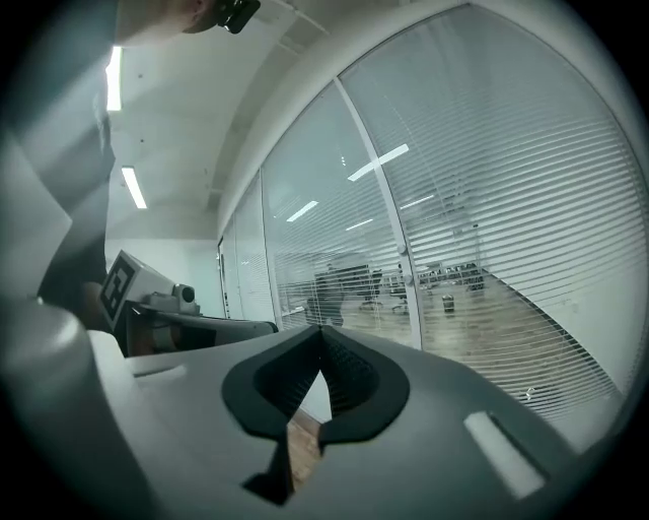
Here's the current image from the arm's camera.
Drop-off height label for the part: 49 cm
How far into the scene is the spot at (374,184), counting from the camera?
Answer:
0.494 meters
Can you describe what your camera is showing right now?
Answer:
A fisheye view past my gripper shows a glass partition with horizontal blinds, an office-like room with a wooden-looking floor behind it, and part of a person on the left next to a device with a black-and-white square marker.
i need the depth for the point @ (402,259)
Answer:
0.435 meters
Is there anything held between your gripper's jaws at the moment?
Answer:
No, I'm not holding anything between my jaws.
Camera-to-spot at (210,254) range?
Answer:
2.790 meters
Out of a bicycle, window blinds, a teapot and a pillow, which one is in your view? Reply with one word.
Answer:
Blinds
Could you tell me how far apart the point @ (402,259) and the spot at (343,213) really are?
Answer:
0.292 meters
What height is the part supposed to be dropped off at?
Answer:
The part should be dropped off at a height of 49 cm.
